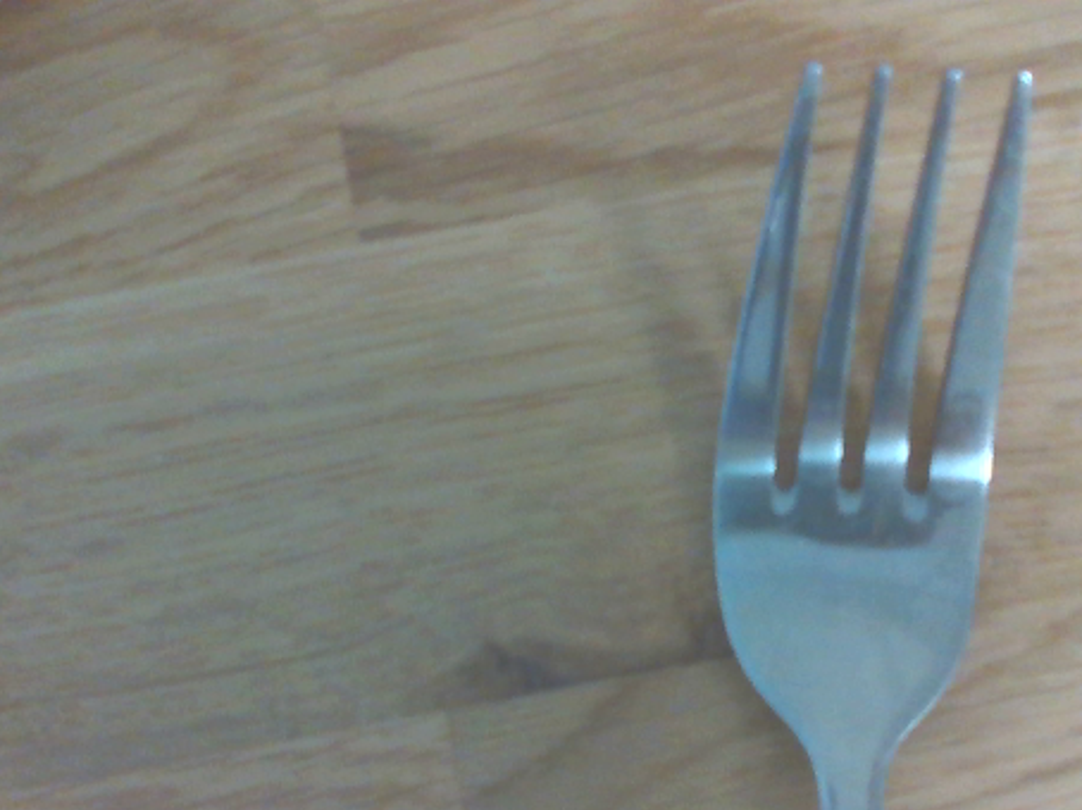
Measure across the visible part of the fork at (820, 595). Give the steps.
True size ≈ 2.4 cm
Endpoints: (719, 585), (970, 612)
Size in pixels = sqrt((970 - 719)^2 + (612 - 585)^2) = 252 px
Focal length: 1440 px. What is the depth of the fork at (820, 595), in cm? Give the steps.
Depth = focal length * true size / size in pixels = 1440 * 2.4 / 252 = 13.7 cm
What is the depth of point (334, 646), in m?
0.150
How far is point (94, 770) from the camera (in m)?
0.150
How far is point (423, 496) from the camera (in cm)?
15.0
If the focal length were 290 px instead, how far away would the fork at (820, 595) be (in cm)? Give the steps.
Depth = focal length * true size / size in pixels = 290 * 2.4 / 252 = 2.8 cm
